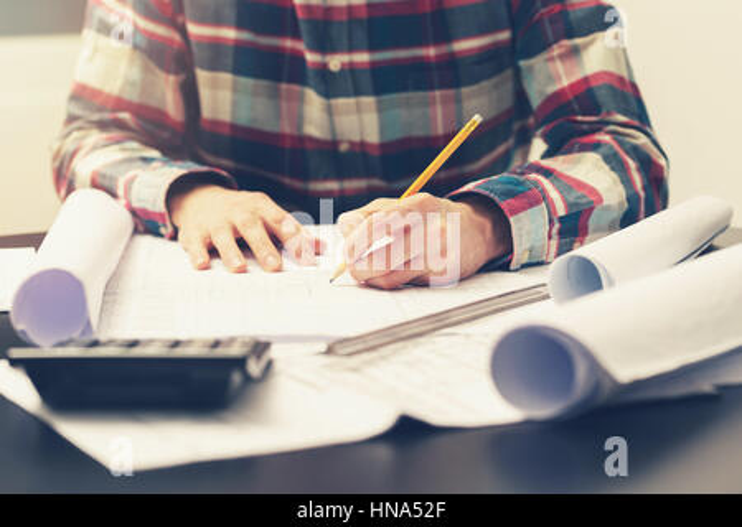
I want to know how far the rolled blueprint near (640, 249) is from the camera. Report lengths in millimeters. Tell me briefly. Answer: The range from the camera to the rolled blueprint near (640, 249) is 1056 mm.
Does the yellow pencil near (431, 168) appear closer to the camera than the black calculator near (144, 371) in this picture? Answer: No.
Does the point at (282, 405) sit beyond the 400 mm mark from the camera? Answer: Yes.
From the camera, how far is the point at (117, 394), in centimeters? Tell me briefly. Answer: The distance from the camera to the point at (117, 394) is 88.2 cm.
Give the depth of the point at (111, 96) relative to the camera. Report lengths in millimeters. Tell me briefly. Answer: Looking through the camera, the point at (111, 96) is about 1581 mm away.
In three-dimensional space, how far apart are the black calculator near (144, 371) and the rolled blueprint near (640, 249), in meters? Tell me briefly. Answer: distance from the black calculator near (144, 371) to the rolled blueprint near (640, 249) is roughly 0.414 m
